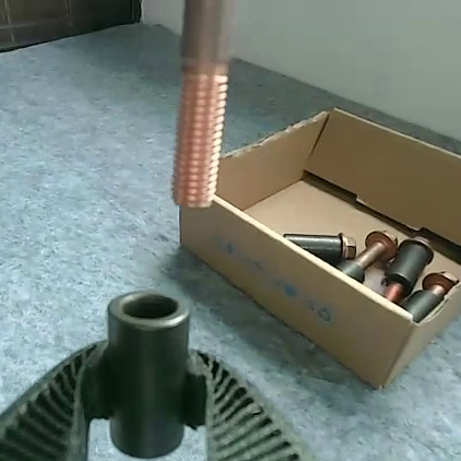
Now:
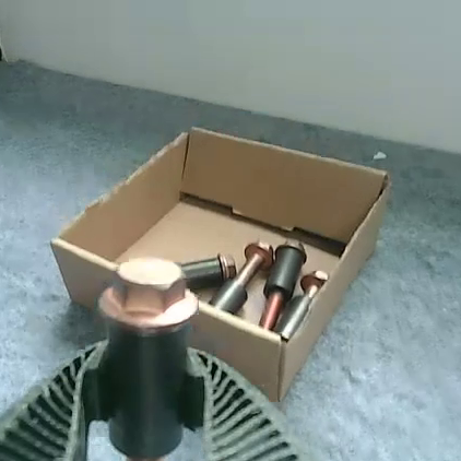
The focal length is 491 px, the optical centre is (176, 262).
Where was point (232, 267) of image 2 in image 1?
[353, 248]
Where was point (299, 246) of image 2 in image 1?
[428, 244]
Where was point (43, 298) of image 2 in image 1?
[152, 237]
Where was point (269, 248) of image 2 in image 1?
[395, 239]
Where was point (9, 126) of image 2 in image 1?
[139, 80]
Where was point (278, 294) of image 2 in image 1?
[397, 285]
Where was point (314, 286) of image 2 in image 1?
[439, 286]
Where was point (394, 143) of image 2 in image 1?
out of view
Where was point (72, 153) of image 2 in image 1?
hidden
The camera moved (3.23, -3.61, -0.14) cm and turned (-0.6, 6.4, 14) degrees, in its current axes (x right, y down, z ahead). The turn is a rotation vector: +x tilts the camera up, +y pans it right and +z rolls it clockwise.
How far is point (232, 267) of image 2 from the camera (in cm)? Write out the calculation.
Match in image 1: (353, 248)
Lens distortion: small
With the camera's turn undone = (353, 248) rotated by (0.6, -6.4, -14) degrees = (285, 209)
Shift in y = 209 − 267 = -58 px
Pixels from centre = 209 − 262 = -53 px
Depth = (focal length × move down − pixels from centre × move ahead) / shift = (491 × (-3.61) − (-53) × (-0.14)) / (-58) = (-1772.51 − 7.42) / (-58) = -1779.93 / (-58) = 30.7 cm
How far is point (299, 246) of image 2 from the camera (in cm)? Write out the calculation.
Match in image 1: (428, 244)
Lens distortion: small
With the camera's turn undone = (428, 244) rotated by (0.6, -6.4, -14) degrees = (351, 189)
Shift in y = 189 − 246 = -57 px
Pixels from centre = 189 − 262 = -73 px
Depth = (focal length × move down − pixels from centre × move ahead) / shift = (491 × (-3.61) − (-73) × (-0.14)) / (-57) = (-1772.51 − 10.22) / (-57) = -1782.73 / (-57) = 31.3 cm
